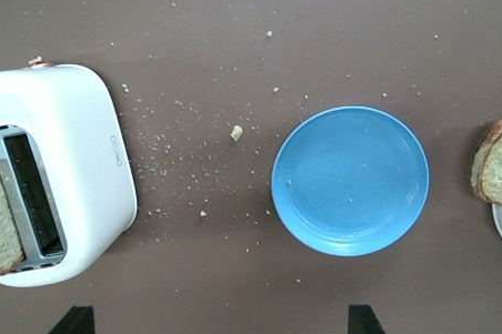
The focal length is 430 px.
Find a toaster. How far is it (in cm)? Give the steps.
Location: (42, 118)
Edges: (8, 71), (69, 278)
Apparent size = √((69 − 8)² + (278 − 71)²) = 216 px
True size ≈ 21.3 cm
Distance = focal length × true size / apparent size = 430 × 21.3 / 216 = 42.4 cm
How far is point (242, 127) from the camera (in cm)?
55.7
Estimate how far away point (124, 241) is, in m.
0.602
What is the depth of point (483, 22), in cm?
51.3
